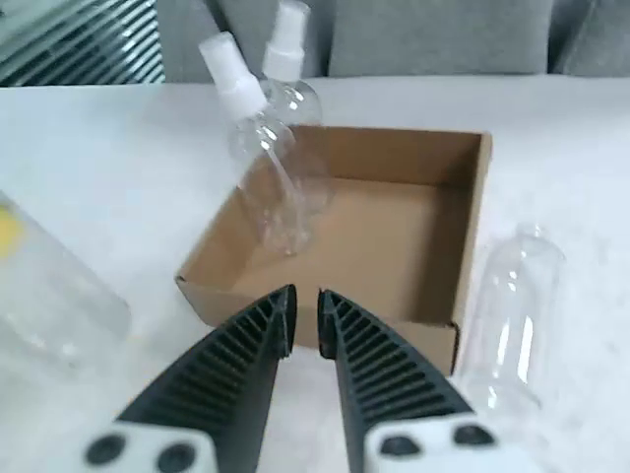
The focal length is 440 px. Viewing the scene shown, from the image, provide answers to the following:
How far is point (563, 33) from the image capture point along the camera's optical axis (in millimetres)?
419

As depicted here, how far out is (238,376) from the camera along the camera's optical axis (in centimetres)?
9.8

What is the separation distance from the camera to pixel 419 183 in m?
0.349

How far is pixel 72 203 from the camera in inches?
15.17

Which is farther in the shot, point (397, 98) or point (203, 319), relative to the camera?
point (397, 98)

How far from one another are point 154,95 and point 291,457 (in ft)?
1.410

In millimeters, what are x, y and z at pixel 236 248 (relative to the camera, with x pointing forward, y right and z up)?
(299, -58, -8)

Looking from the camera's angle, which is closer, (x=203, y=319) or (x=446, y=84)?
(x=203, y=319)

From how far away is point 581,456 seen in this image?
20.9 centimetres

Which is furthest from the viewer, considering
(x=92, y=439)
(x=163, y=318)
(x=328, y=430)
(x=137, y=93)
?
(x=137, y=93)

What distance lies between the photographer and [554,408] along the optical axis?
22.5 centimetres

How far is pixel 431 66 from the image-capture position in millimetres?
455

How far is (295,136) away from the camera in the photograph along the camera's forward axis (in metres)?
0.281

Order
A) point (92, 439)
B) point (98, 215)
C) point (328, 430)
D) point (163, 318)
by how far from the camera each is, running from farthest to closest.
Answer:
point (98, 215), point (163, 318), point (328, 430), point (92, 439)

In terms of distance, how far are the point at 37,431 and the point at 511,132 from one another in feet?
1.333

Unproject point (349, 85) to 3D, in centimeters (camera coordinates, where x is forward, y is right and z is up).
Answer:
(47.9, 2.9, 16.3)

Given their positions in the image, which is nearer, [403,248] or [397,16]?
[403,248]

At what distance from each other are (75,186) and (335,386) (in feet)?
1.001

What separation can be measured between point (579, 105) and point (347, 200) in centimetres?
23.7

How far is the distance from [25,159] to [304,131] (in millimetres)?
323

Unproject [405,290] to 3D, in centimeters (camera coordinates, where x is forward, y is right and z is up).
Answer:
(28.6, 5.3, -3.4)

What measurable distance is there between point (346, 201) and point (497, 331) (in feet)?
0.490

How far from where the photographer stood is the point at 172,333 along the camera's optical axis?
0.282 metres
